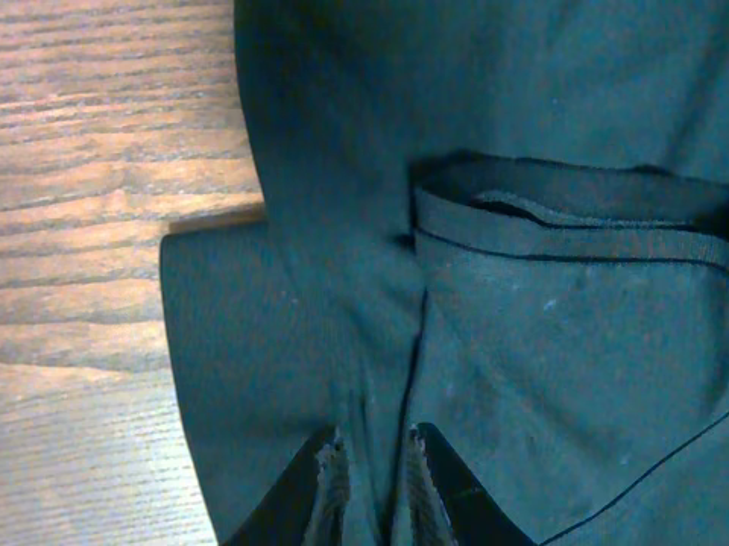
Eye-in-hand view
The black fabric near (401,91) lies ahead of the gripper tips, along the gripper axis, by 13 centimetres.
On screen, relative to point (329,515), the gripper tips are higher.
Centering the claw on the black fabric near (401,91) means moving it 1 centimetre to the right and 5 centimetres up.
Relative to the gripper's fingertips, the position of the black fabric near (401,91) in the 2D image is higher.
